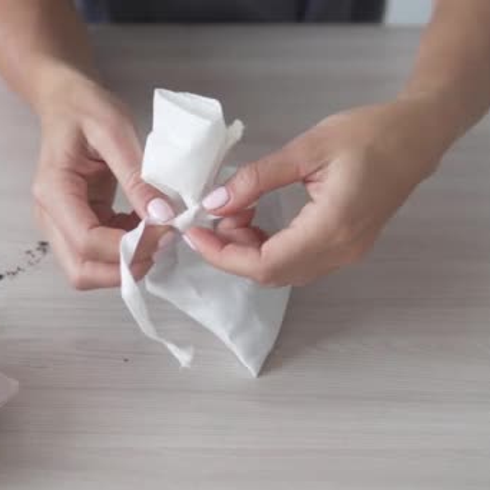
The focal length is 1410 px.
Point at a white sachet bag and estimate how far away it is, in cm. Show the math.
Pixel: (181, 267)
Edge pixels: (172, 92), (255, 376)
Apparent size = √((255 − 172)² + (376 − 92)²) = 296 px
Real size ≈ 15.5 cm
Depth = focal length × real size ÷ apparent size = 1410 × 15.5 ÷ 296 = 73.8 cm
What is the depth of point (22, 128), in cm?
88.3
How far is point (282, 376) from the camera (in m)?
0.744
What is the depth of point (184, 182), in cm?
70.4
